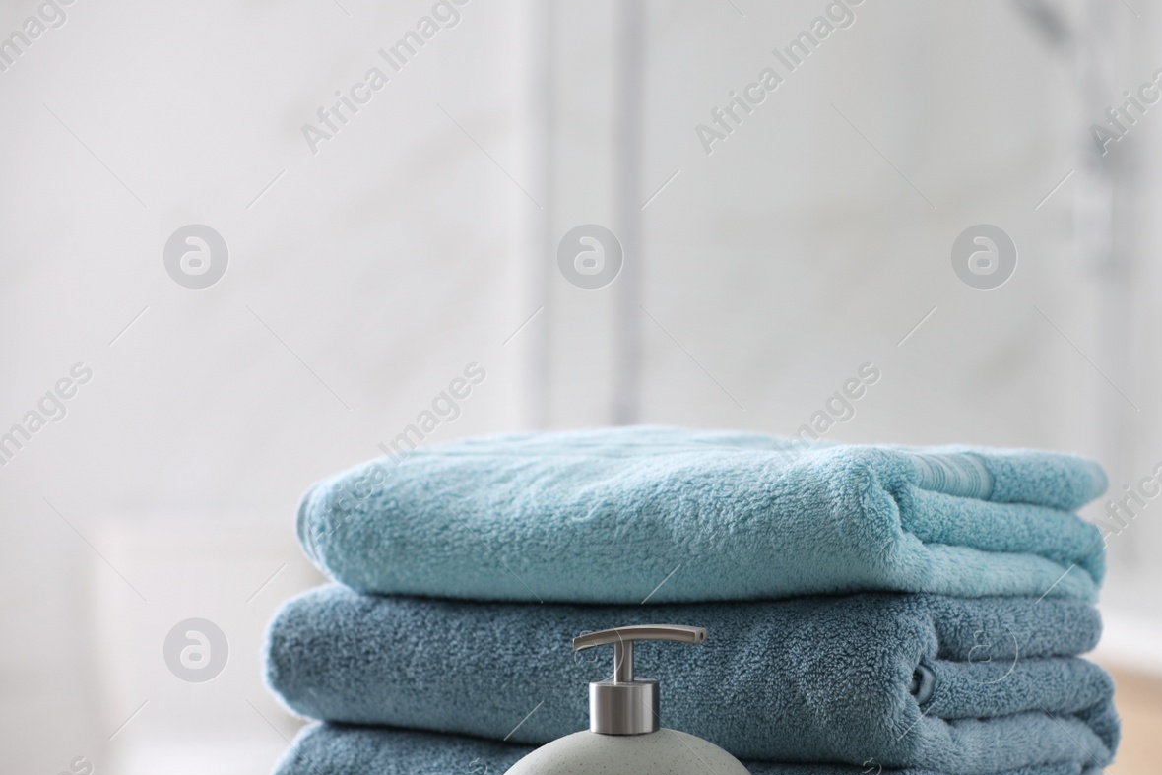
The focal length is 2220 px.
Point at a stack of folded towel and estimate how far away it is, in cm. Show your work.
Position in the image: (790, 667)
Edge pixels: (273, 629), (1086, 648)
Span in pixels = √((1086 − 273)² + (648 − 629)²) = 813 px
Actual span ≈ 36.9 cm
Distance = focal length × actual span ÷ span in pixels = 2220 × 36.9 ÷ 813 = 100.8 cm
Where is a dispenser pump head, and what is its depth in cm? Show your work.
Position in the image: (622, 685)
Edge pixels: (607, 735), (653, 625)
Span in pixels = √((653 − 607)² + (735 − 625)²) = 119 px
Actual span ≈ 4.9 cm
Distance = focal length × actual span ÷ span in pixels = 2220 × 4.9 ÷ 119 = 91.4 cm
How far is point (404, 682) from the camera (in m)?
1.035
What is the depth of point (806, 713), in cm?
94.3
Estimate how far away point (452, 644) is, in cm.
102.3
